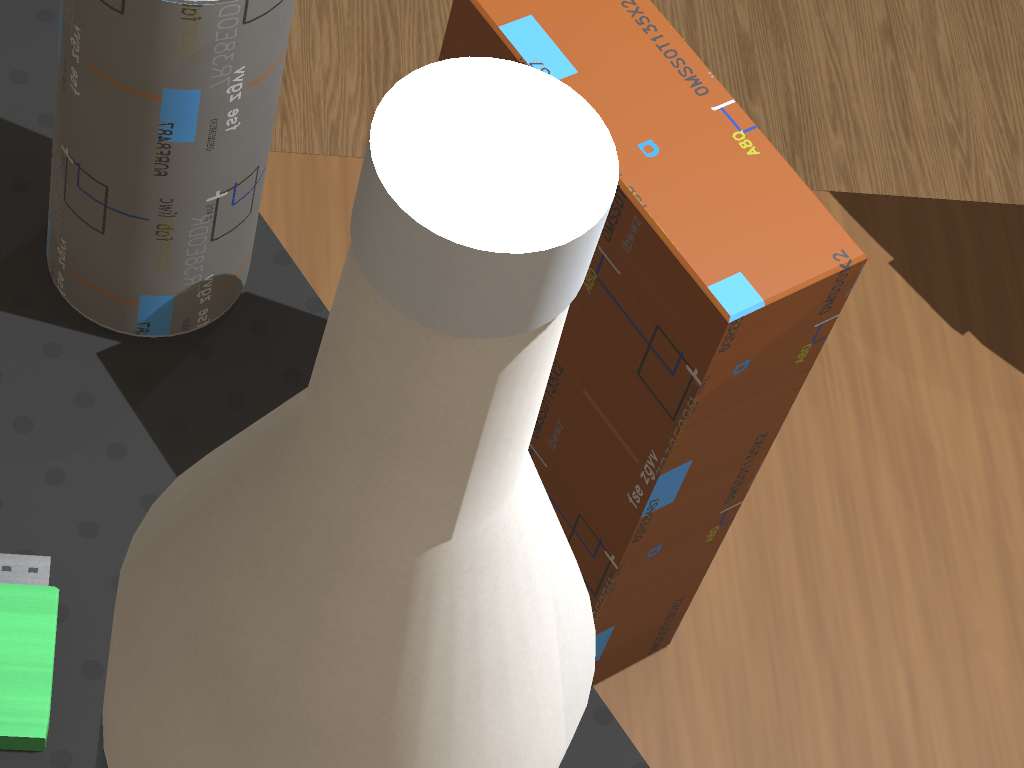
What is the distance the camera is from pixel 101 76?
1.790 ft

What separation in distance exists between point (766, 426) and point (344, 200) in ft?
0.619

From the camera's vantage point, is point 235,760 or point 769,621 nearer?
point 235,760

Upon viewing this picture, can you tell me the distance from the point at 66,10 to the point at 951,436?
0.268 m

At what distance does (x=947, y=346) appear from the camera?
0.676 metres

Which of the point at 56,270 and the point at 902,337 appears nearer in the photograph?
the point at 56,270

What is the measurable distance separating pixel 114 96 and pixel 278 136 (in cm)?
105.7

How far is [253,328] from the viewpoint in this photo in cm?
63.3

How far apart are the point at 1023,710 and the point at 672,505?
0.144 m

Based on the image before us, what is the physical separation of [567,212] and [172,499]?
11.3 cm

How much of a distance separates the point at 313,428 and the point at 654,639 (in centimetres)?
28.2

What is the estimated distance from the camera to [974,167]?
170.5 centimetres

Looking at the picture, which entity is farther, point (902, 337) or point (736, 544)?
point (902, 337)

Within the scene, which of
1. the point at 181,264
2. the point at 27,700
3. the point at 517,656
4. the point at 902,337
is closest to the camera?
the point at 517,656

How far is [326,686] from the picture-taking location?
1.116 feet

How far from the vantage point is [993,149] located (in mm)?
1719

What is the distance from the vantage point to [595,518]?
532 mm

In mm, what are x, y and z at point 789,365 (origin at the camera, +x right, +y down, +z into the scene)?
(57, -4, 495)

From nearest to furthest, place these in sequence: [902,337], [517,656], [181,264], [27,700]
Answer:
[517,656] → [27,700] → [181,264] → [902,337]

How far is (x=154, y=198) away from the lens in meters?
0.574

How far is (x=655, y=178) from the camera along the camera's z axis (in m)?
0.473

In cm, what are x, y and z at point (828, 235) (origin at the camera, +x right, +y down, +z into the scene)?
(6.2, -2.9, 47.3)

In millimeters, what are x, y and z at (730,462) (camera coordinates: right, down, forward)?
(47, 17, 521)
